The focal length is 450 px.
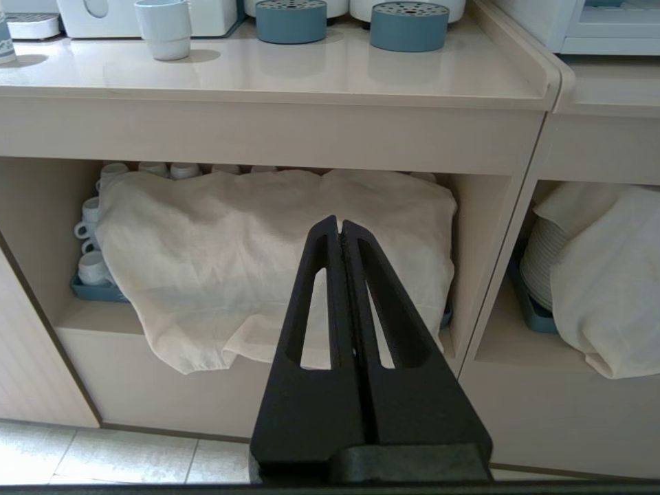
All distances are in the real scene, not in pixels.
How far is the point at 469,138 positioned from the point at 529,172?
102mm

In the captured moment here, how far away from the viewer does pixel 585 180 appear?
0.625 meters

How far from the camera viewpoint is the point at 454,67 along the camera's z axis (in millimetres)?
648

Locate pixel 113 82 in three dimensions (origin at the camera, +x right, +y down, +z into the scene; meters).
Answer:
(-0.295, -0.224, 0.590)

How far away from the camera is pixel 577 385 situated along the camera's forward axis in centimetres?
89.1

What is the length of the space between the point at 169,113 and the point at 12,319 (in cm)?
62.4

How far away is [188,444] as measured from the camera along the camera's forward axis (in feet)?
3.699

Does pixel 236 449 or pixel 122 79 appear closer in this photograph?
pixel 122 79

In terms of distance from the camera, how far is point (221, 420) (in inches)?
42.11

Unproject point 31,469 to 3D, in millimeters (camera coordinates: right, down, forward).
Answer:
(-755, 563, 1069)

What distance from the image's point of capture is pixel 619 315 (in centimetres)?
85.9

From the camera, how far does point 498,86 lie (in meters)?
0.583

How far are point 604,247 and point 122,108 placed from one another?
2.618 ft

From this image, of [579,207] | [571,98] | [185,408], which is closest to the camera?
[571,98]

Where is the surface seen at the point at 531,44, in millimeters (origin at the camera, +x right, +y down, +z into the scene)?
(276, -281, 640)

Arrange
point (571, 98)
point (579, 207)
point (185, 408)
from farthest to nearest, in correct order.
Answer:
point (185, 408) > point (579, 207) > point (571, 98)

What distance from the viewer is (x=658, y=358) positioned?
85.8 centimetres

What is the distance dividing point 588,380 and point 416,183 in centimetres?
49.9

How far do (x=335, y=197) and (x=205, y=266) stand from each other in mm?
292

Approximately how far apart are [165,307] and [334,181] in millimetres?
434

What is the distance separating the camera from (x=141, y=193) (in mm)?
914

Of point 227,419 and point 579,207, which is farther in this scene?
point 227,419

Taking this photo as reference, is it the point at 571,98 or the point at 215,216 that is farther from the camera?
the point at 215,216
